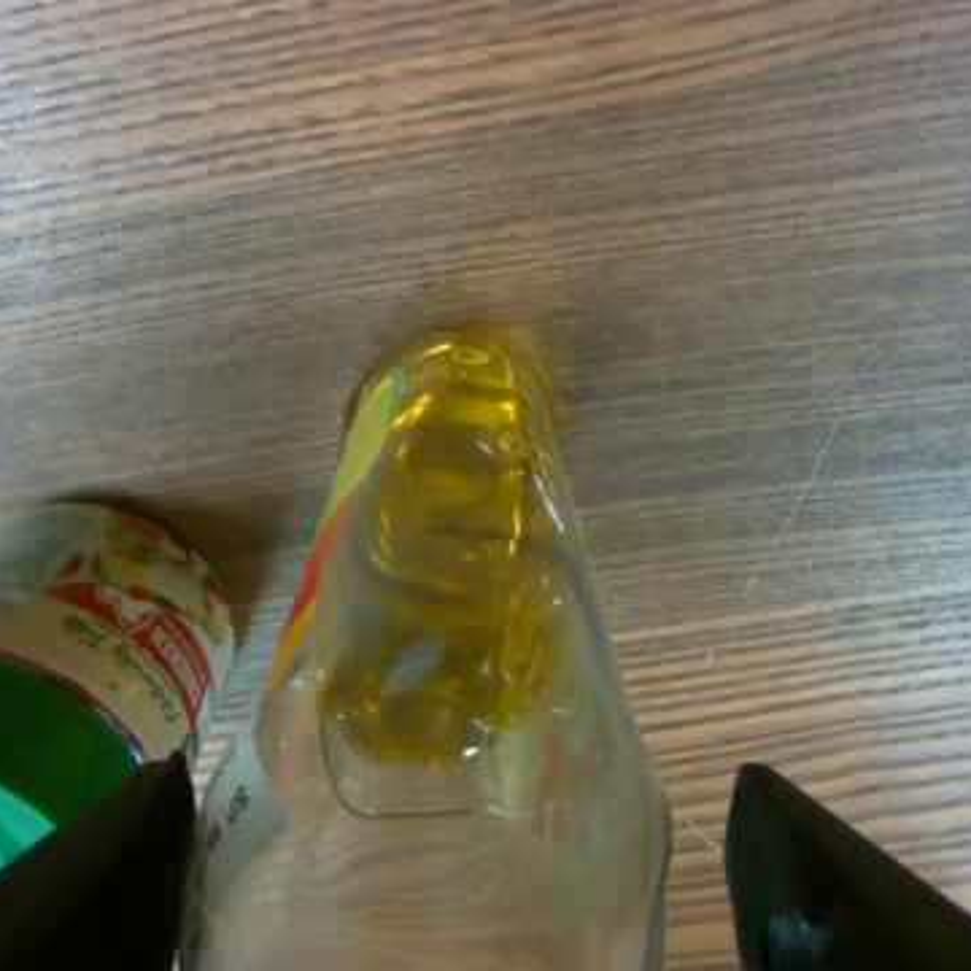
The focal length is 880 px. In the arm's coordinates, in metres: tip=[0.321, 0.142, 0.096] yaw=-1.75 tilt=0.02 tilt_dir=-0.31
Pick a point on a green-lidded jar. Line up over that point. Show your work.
Green-lidded jar: at (31, 683)
Spot straight below the gripper: (459, 449)
Offset right in the picture ≈ -0.069 m
Offset up in the picture ≈ -0.018 m
Picture right, in the arm's axes = (cos(yaw), sin(yaw)) = (cos(-1.75), sin(-1.75)) = (-0.178, -0.984)
Picture up, in the arm's axes = (-sin(yaw), cos(yaw)) = (0.984, -0.178)
Move = offset right × picture right + offset up × picture up = -0.069 × (-0.178, -0.984) + (-0.018) × (0.984, -0.178) = (-0.005, 0.071) m
New position = tip + move = (0.321, 0.142) + (-0.005, 0.071) = (0.316, 0.213) m
Distance to move = √((-0.005)² + 0.071²) = 0.071 m
Lined up before moving (within 0.02 m)? 0.071 ≥ 0.02, so no
